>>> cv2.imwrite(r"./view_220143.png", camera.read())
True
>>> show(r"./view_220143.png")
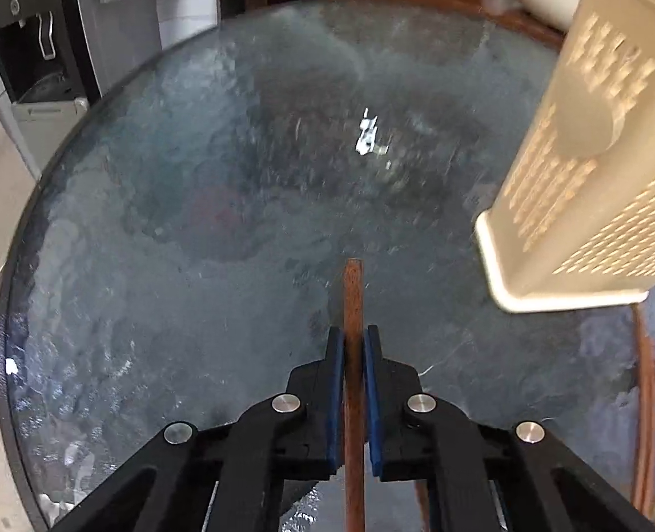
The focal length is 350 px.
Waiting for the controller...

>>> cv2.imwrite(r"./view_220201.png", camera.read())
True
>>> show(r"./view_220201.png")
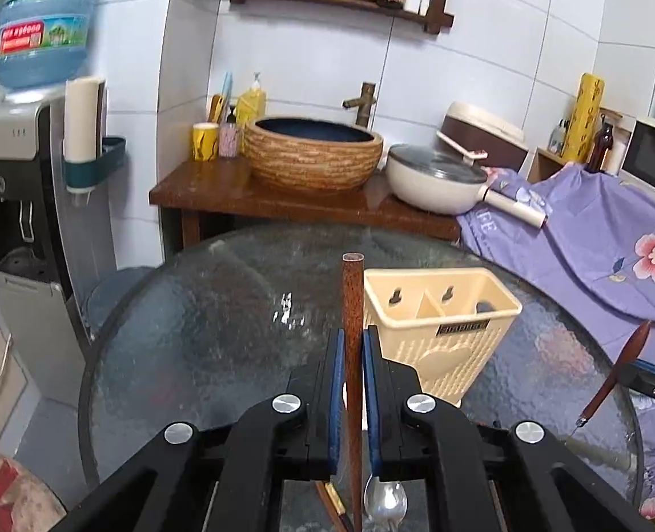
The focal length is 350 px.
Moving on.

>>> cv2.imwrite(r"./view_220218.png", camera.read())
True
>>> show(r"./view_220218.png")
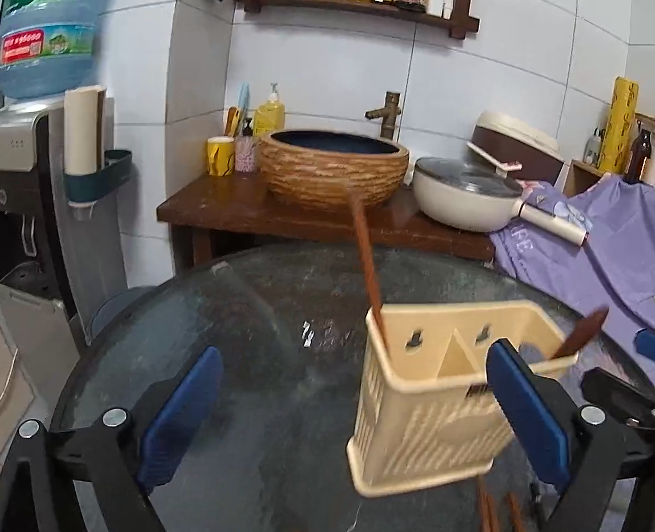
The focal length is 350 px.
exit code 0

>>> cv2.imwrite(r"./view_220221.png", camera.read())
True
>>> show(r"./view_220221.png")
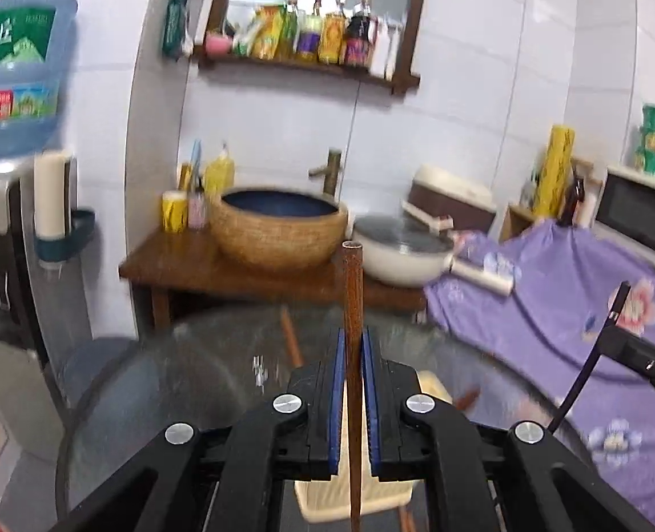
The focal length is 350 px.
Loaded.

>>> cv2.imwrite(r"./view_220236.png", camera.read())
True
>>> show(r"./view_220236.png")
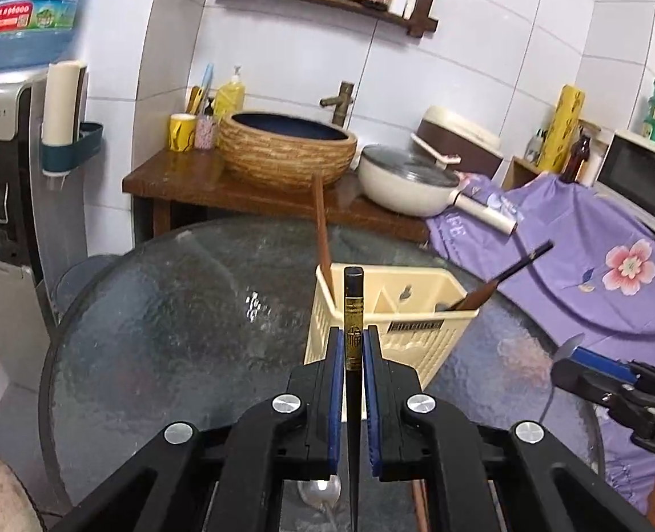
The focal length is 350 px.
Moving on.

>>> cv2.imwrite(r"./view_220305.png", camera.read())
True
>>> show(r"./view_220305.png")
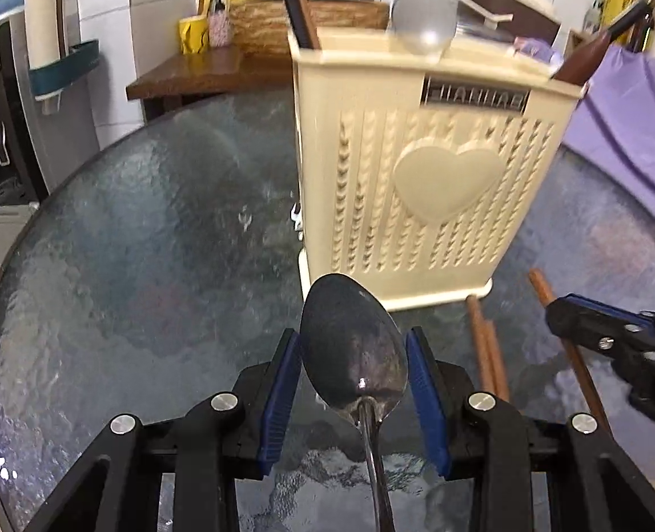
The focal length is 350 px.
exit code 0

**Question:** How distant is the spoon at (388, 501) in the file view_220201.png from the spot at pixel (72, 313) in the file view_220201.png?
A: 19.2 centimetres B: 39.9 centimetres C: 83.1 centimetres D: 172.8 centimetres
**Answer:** C

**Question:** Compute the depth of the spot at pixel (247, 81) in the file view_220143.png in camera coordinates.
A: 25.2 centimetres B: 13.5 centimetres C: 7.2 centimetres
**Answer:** A

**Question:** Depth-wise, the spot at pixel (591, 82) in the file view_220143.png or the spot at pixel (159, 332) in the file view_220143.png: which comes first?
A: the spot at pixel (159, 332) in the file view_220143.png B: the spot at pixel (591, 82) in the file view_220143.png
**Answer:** B

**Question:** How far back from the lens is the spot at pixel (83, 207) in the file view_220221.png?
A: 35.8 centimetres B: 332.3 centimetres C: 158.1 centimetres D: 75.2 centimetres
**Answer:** D

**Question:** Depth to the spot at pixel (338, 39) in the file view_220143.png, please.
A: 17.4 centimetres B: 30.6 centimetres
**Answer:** B

